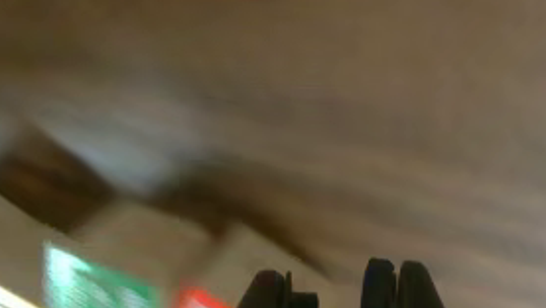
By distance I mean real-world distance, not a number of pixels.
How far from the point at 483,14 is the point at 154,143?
9.4 centimetres

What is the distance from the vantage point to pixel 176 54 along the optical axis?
16.6 centimetres

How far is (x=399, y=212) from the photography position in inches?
6.33

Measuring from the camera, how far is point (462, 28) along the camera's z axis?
5.46 inches

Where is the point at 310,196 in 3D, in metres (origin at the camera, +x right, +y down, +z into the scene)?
(0.010, 0.010, 0.168)

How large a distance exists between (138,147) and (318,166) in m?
0.05

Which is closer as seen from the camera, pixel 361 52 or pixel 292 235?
pixel 361 52

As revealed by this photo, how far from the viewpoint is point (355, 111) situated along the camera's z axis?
0.508ft

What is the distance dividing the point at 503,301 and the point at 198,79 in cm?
9.4

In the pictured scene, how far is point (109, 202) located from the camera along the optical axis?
7.59 inches

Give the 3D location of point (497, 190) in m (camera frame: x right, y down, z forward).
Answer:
(0.053, 0.008, 0.150)

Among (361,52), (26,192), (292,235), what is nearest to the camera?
(361,52)

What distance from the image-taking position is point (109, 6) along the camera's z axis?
6.64 inches

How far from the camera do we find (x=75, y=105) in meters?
0.18

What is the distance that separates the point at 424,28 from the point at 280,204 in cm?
6.1

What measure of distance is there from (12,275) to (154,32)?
7.7cm

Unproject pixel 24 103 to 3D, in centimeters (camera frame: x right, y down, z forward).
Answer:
(-7.3, -1.5, 19.1)

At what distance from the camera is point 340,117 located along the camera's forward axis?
0.16 m

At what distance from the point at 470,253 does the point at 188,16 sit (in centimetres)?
9.1

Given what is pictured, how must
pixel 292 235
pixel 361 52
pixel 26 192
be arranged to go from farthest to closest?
1. pixel 26 192
2. pixel 292 235
3. pixel 361 52

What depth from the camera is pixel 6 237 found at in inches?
7.61

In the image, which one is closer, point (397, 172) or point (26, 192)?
point (397, 172)
